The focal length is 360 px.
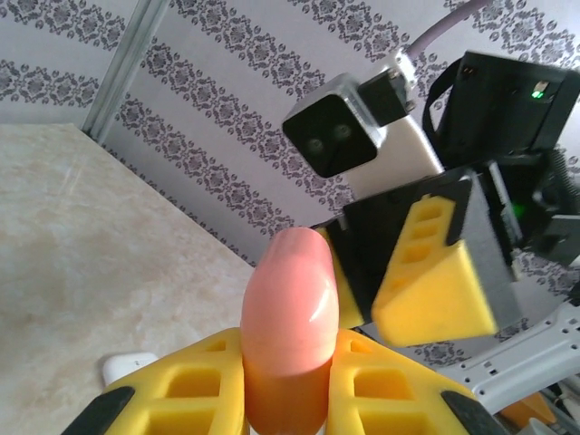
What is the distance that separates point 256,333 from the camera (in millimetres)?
72

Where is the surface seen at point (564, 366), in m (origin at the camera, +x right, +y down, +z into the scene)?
(0.301, 0.157, 0.379)

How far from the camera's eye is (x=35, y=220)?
0.472 m

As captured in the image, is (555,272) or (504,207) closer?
(504,207)

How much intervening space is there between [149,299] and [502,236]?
1.438 ft

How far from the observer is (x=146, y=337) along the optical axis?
0.430 m

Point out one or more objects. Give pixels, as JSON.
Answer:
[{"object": "white case", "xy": [127, 368]}]

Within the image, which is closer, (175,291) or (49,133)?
(175,291)

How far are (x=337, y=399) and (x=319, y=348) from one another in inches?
0.48

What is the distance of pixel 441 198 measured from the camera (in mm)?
146

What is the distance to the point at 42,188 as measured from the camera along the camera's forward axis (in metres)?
0.530

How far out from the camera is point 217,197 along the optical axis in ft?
2.563

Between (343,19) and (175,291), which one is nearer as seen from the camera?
(175,291)

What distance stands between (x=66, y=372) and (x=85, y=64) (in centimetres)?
59.1

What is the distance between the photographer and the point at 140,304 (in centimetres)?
46.4

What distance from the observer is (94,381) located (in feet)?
1.155

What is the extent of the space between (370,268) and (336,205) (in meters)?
0.520

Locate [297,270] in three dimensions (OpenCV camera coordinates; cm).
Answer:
(0.3, 1.1, 7.6)
